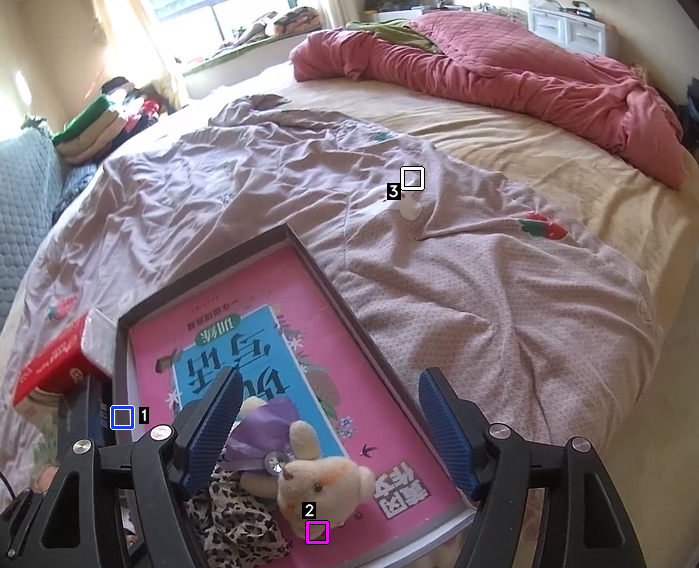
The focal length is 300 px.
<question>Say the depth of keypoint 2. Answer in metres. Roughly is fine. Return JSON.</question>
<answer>{"estimate_m": 0.13}</answer>
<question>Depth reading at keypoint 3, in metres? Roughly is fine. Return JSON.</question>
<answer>{"estimate_m": 0.35}</answer>
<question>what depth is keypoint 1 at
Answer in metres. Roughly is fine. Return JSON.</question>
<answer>{"estimate_m": 0.19}</answer>
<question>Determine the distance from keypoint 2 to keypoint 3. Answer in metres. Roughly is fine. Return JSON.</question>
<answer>{"estimate_m": 0.36}</answer>
